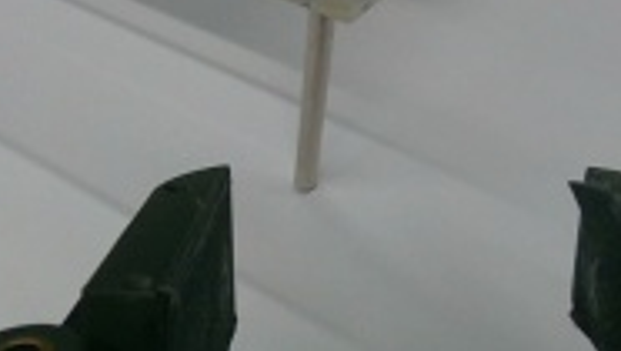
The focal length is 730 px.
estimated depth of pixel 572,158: 19.3 centimeters
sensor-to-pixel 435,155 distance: 19.8 centimeters
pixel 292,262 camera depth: 18.1 centimeters
